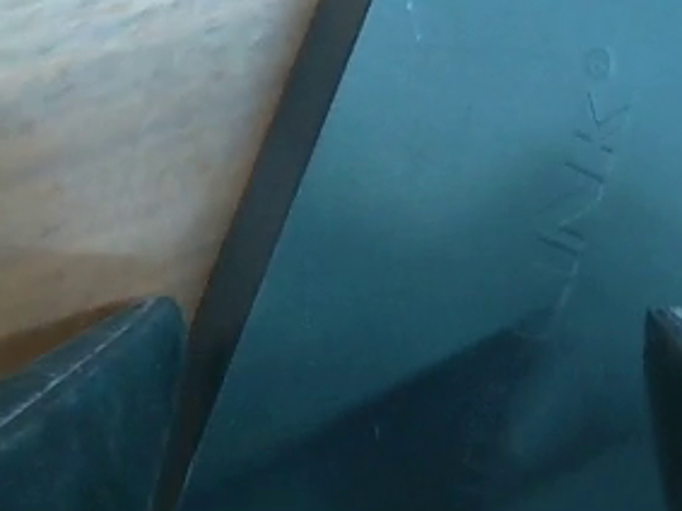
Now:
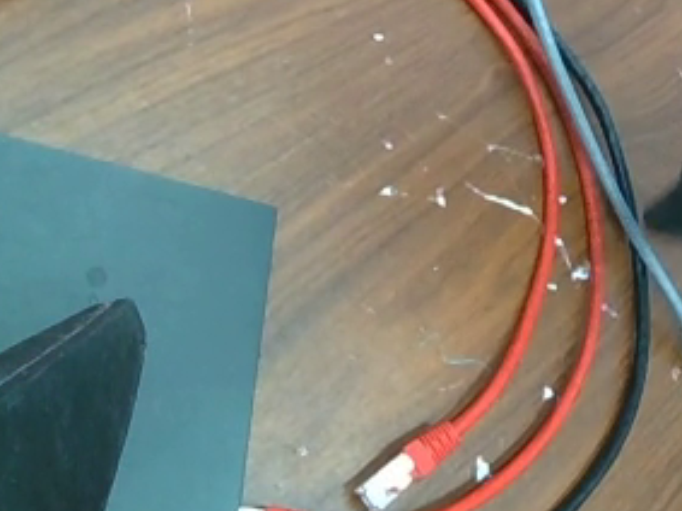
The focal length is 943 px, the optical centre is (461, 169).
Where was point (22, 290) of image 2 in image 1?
[502, 60]
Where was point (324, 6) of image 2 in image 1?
out of view
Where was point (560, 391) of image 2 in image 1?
out of view
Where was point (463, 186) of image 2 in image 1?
out of view
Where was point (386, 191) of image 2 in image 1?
out of view
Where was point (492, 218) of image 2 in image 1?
out of view
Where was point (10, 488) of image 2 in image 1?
on the gripper
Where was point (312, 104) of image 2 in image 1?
out of view
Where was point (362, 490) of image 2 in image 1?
out of view
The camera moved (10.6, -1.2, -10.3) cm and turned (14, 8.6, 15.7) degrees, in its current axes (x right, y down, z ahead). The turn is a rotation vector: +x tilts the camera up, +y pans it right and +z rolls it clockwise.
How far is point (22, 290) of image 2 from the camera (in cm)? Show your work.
Same point in image 1: (502, 60)
Lens distortion: small
With the camera's turn undone = (502, 60) rotated by (-14, -8.6, -15.7) degrees = (361, 302)
Parallax in x = 361 − 22 = 339 px
Pixels from centre = 361 − 461 = -100 px
Depth = (focal length × move right − pixels from centre × move ahead) ÷ parallax = (943 × 10.6 − (-100) × (-10.3)) ÷ 339 = (9995.8 − 1030) ÷ 339 = 8965.8 ÷ 339 = 26.4 cm
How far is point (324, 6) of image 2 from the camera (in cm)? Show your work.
Same point in image 1: out of view, so can't triangulate
Depth by eye ≈ 38.3 cm
